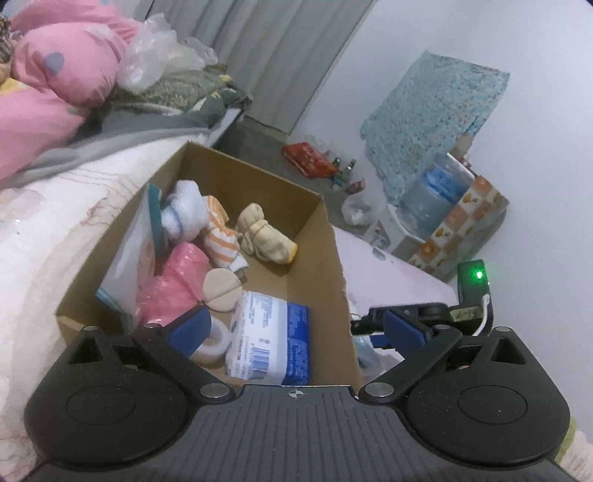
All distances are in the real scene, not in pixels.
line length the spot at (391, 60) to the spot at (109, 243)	263.6 cm.
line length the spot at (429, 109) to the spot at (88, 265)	199.4 cm.
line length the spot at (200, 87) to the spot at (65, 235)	57.8 cm.
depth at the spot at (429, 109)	157.8 cm.
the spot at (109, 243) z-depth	16.9 cm.
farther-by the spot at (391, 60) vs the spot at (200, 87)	138.8 cm.
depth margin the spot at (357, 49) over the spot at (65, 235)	182.3 cm.
